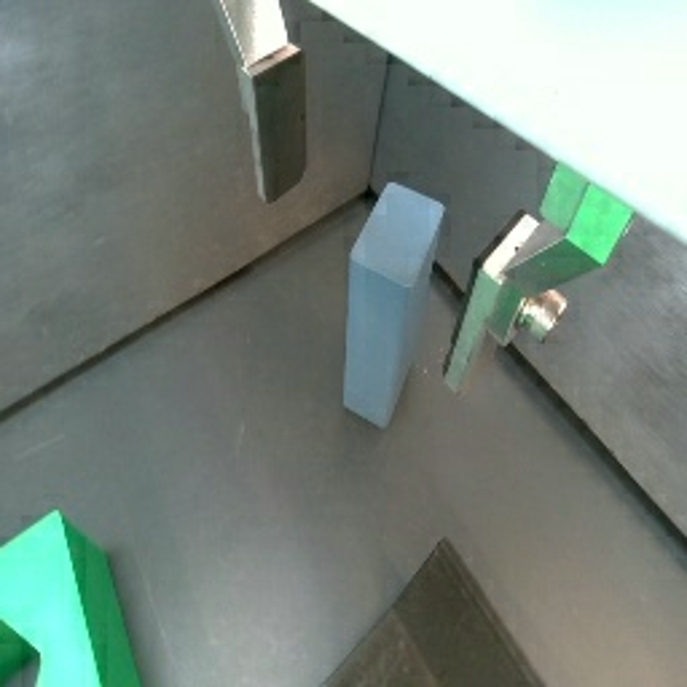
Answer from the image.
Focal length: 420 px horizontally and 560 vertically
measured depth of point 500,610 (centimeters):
22.1
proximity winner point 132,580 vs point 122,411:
point 132,580
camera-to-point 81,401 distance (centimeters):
27.5
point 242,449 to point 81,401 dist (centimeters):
11.3
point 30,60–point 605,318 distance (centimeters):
37.1
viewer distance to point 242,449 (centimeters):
26.1
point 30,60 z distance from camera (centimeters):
25.3
